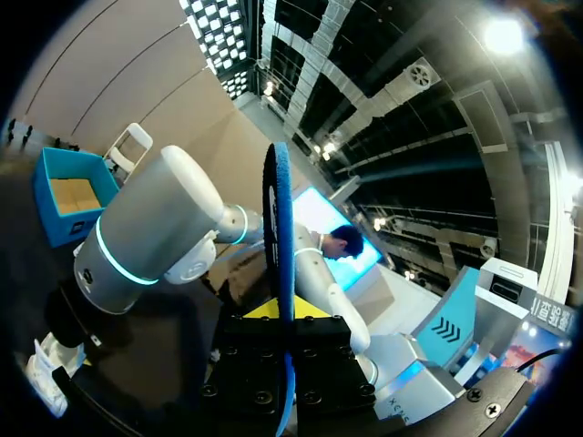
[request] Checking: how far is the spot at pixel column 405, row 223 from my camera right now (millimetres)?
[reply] 7968 millimetres or so.
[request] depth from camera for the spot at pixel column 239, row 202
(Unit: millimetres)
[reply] Roughly 2277 millimetres from the viewpoint.
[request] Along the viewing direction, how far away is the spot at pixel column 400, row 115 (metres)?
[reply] 4.465 metres, roughly.
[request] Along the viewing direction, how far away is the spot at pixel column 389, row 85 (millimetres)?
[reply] 3847 millimetres, roughly.
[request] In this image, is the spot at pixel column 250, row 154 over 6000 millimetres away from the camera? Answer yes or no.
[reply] no
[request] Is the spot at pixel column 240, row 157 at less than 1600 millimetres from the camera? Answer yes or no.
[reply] no
